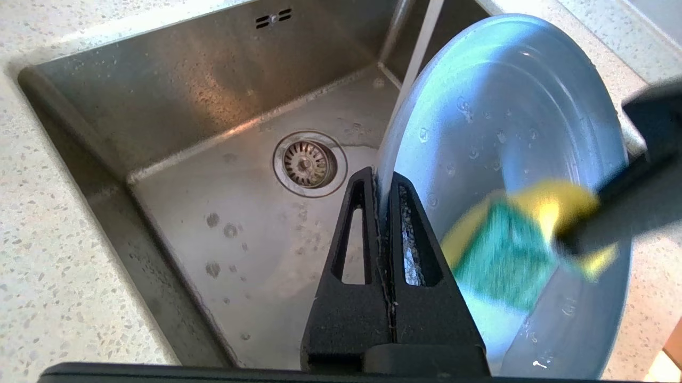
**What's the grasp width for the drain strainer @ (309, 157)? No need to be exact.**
4 inches

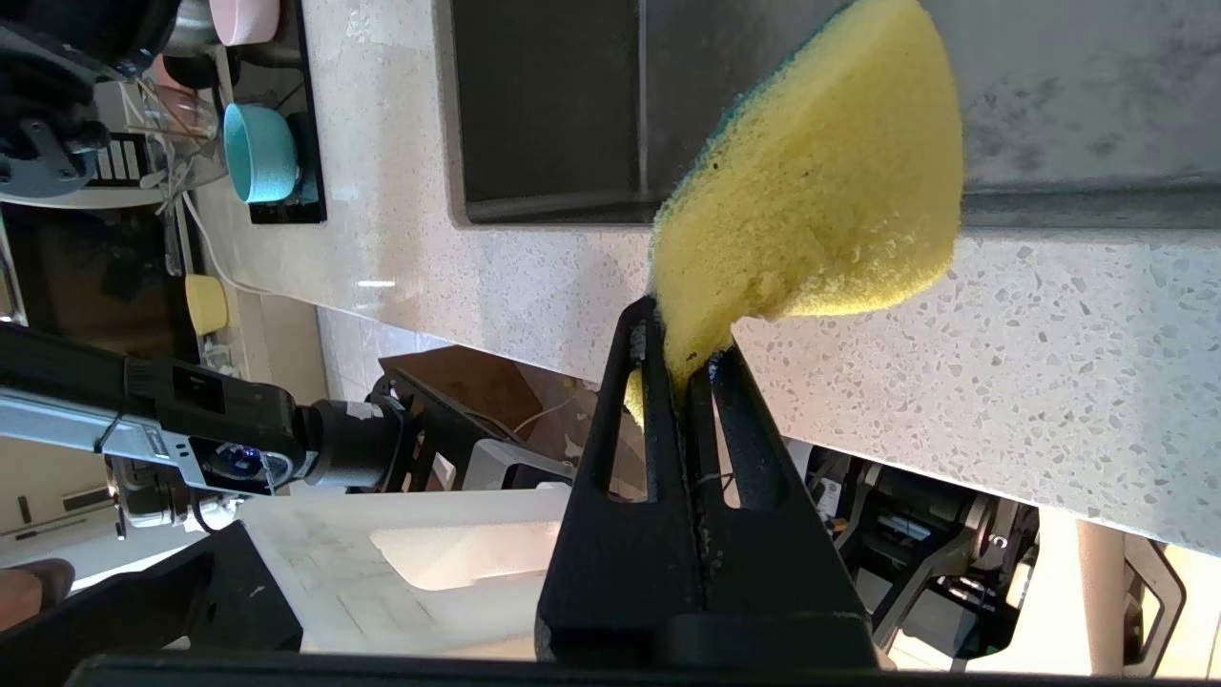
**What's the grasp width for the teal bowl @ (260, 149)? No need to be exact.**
3 inches

